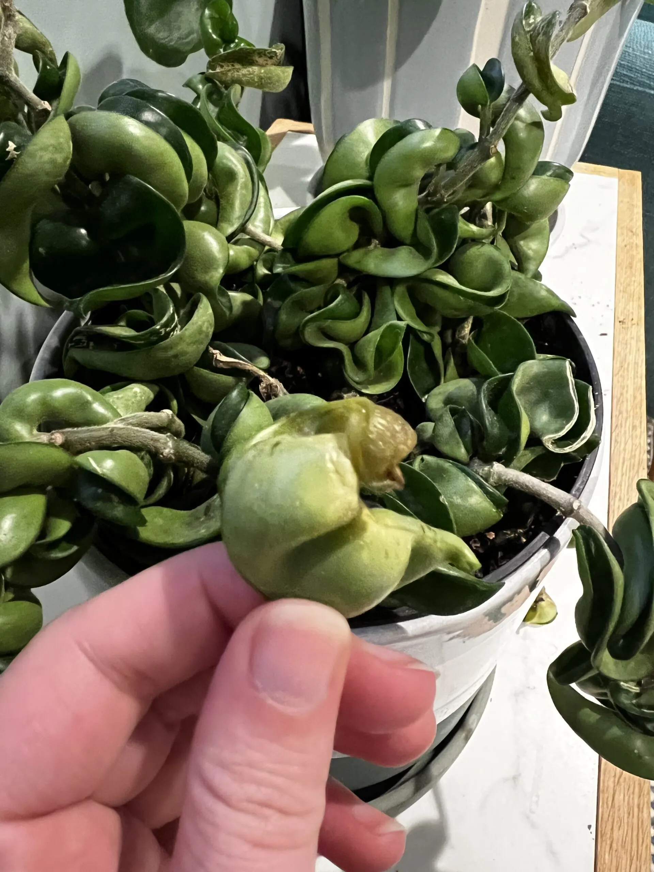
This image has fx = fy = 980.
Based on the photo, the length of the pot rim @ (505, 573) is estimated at 15.2 centimetres.
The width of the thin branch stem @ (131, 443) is 0.5 centimetres.
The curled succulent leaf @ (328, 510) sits 18.2 centimetres from the camera.
